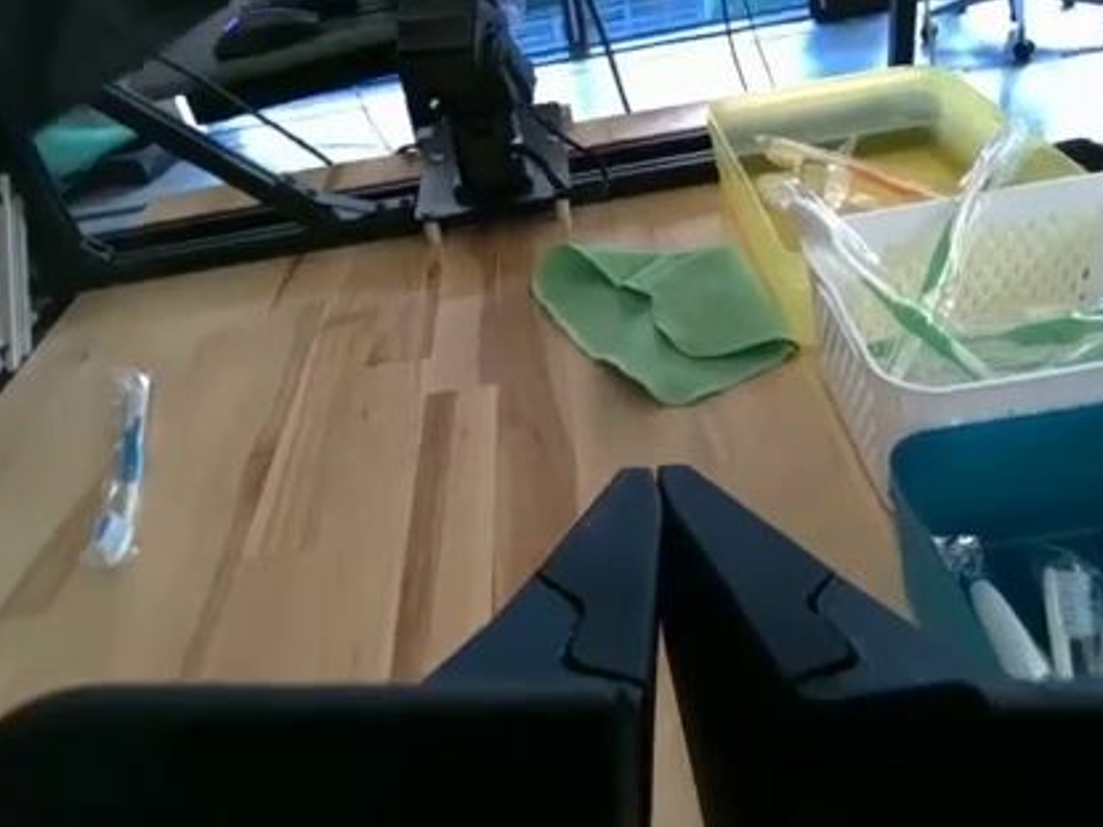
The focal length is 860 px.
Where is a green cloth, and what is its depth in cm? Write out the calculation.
Location: (665, 312)
Opposite edges: (559, 324), (782, 324)
Size in the image = 782 − 559 = 223 px
True size ≈ 14.2 cm
Depth = focal length × true size / size in the image = 860 × 14.2 / 223 = 54.8 cm
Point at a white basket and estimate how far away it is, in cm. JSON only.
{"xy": [1091, 237], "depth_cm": 46.0}
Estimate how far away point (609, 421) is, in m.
0.479
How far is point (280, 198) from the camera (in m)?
0.686
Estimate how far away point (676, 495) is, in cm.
9.4
